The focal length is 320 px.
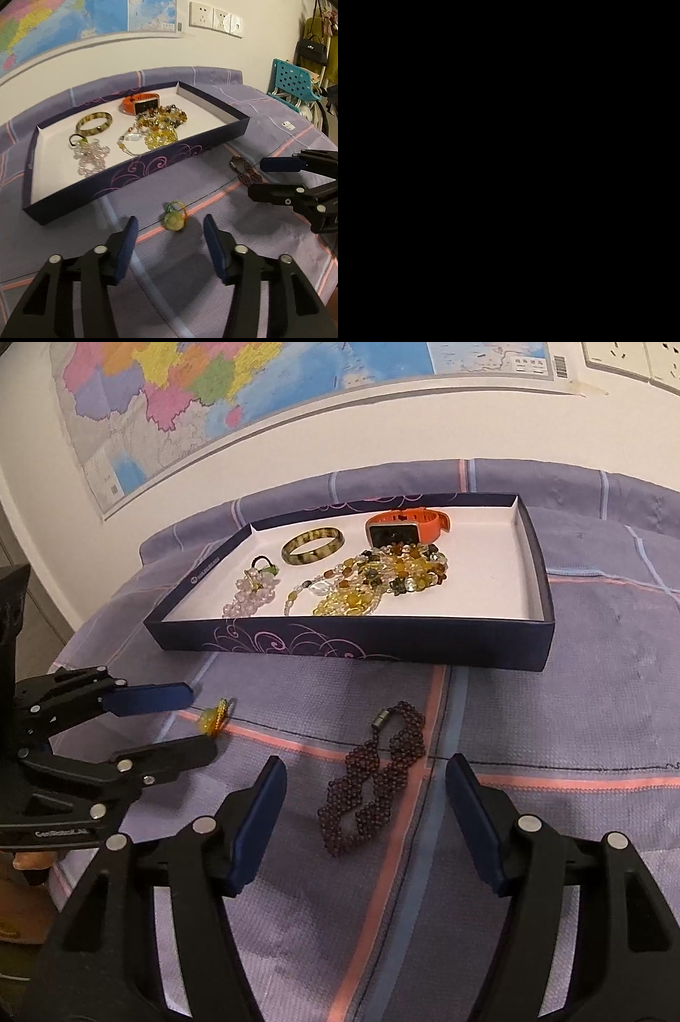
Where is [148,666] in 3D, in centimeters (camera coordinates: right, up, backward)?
(-17.4, 1.3, -25.4)

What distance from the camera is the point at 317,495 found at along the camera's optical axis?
1.229 feet

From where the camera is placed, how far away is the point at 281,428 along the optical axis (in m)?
0.330

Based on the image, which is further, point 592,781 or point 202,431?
point 202,431

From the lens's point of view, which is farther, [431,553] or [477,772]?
[431,553]

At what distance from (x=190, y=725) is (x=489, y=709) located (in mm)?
172

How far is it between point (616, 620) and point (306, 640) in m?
0.190

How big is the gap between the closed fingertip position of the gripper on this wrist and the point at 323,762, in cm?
2.3

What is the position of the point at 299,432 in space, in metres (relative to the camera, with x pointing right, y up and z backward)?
(-0.061, 0.329, -0.330)

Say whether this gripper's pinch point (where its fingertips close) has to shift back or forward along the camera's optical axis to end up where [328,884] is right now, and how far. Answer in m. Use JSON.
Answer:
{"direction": "back", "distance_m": 0.024}

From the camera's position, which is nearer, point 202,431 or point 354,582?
point 354,582

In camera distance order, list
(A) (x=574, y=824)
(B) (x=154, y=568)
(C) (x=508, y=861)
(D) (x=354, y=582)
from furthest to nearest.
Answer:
(B) (x=154, y=568), (D) (x=354, y=582), (A) (x=574, y=824), (C) (x=508, y=861)

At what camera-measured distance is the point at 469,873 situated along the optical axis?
0.302ft

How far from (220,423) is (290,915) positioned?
555 mm

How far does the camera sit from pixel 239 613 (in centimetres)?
24.6

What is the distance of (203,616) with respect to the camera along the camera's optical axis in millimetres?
276

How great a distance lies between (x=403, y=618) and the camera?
0.144m

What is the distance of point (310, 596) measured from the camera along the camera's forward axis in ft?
0.778

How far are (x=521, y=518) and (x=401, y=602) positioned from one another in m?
0.137

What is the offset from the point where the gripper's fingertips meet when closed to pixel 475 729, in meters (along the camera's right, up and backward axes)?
(0.047, 0.015, 0.000)

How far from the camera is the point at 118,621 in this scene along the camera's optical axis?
0.359 m

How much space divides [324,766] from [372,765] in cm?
2.2

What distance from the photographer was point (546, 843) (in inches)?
2.40

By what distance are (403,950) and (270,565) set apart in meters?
0.291

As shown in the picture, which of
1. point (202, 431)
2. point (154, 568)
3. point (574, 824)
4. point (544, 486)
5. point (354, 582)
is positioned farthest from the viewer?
point (154, 568)

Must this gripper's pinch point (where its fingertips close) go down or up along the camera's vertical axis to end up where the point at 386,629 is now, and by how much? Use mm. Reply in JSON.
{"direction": "up", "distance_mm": 61}

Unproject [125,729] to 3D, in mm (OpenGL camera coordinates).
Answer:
(-166, -36, -206)
